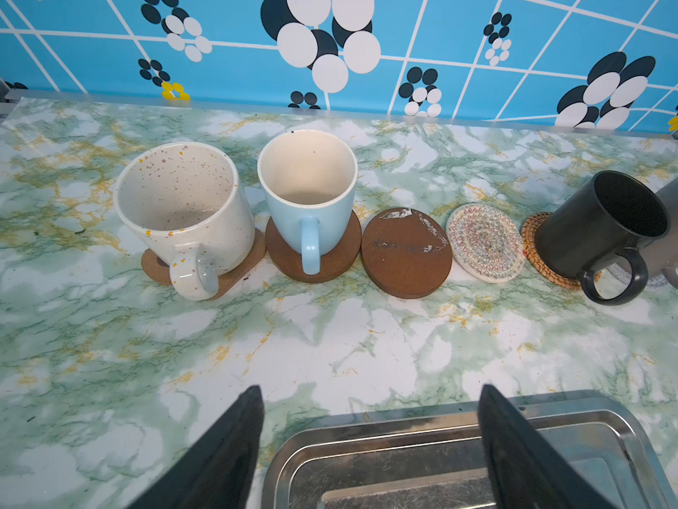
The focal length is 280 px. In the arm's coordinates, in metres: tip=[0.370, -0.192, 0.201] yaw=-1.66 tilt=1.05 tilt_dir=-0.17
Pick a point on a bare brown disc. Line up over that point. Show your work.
Bare brown disc: at (405, 253)
Where the gripper would land: (335, 423)
Gap right in the image: about 0.071 m
Gap up in the image: about 0.156 m
Image right, in the arm's axes = (cos(yaw), sin(yaw)) = (cos(-1.66), sin(-1.66)) = (-0.089, -0.996)
Image up, in the arm's axes = (-sin(yaw), cos(yaw)) = (0.996, -0.089)
Move = gap right * image right + gap up * image up = 0.071 * (-0.089, -0.996) + 0.156 * (0.996, -0.089) = (0.149, -0.085) m
Target = tip + move = (0.370, -0.192) + (0.149, -0.085) = (0.519, -0.277) m
Distance to move = sqrt(0.149^2 + (-0.085)^2) = 0.172 m
Lined up before the move (within 0.02 m)? 0.172 >= 0.02, so no
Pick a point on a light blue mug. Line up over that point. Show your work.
Light blue mug: at (308, 189)
Where the gripper would land: (335, 423)
Gap right in the image: about -0.042 m
Gap up in the image: about 0.200 m
Image right, in the arm's axes = (cos(yaw), sin(yaw)) = (cos(-1.66), sin(-1.66)) = (-0.089, -0.996)
Image up, in the arm's axes = (-sin(yaw), cos(yaw)) = (0.996, -0.089)
Move = gap right * image right + gap up * image up = -0.042 * (-0.089, -0.996) + 0.200 * (0.996, -0.089) = (0.203, 0.024) m
Target = tip + move = (0.370, -0.192) + (0.203, 0.024) = (0.573, -0.168) m
Distance to move = sqrt(0.203^2 + 0.024^2) = 0.204 m
Lined up before the move (within 0.02 m)? 0.204 >= 0.02, so no
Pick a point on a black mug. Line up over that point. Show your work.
Black mug: at (601, 229)
Where the gripper would land: (335, 423)
Gap right in the image: about 0.254 m
Gap up in the image: about 0.151 m
Image right, in the arm's axes = (cos(yaw), sin(yaw)) = (cos(-1.66), sin(-1.66)) = (-0.089, -0.996)
Image up, in the arm's axes = (-sin(yaw), cos(yaw)) = (0.996, -0.089)
Move = gap right * image right + gap up * image up = 0.254 * (-0.089, -0.996) + 0.151 * (0.996, -0.089) = (0.128, -0.266) m
Target = tip + move = (0.370, -0.192) + (0.128, -0.266) = (0.498, -0.458) m
Distance to move = sqrt(0.128^2 + (-0.266)^2) = 0.295 m
Lined up before the move (within 0.02 m)? 0.295 >= 0.02, so no
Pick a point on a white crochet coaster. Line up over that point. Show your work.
White crochet coaster: at (485, 242)
Where the gripper would land: (335, 423)
Gap right in the image: about 0.179 m
Gap up in the image: about 0.181 m
Image right, in the arm's axes = (cos(yaw), sin(yaw)) = (cos(-1.66), sin(-1.66)) = (-0.089, -0.996)
Image up, in the arm's axes = (-sin(yaw), cos(yaw)) = (0.996, -0.089)
Move = gap right * image right + gap up * image up = 0.179 * (-0.089, -0.996) + 0.181 * (0.996, -0.089) = (0.164, -0.194) m
Target = tip + move = (0.370, -0.192) + (0.164, -0.194) = (0.534, -0.386) m
Distance to move = sqrt(0.164^2 + (-0.194)^2) = 0.254 m
Lined up before the move (within 0.02 m)? 0.254 >= 0.02, so no
